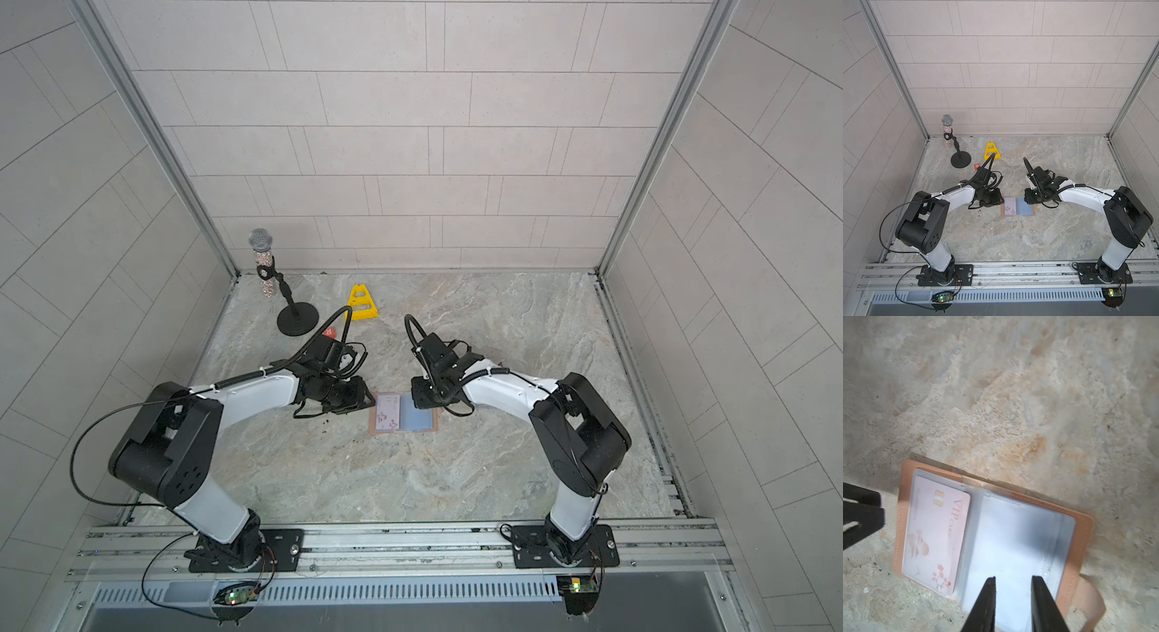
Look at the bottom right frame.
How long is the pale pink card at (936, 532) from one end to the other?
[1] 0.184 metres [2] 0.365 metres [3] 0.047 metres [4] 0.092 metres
4
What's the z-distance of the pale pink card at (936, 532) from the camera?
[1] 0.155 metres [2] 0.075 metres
1
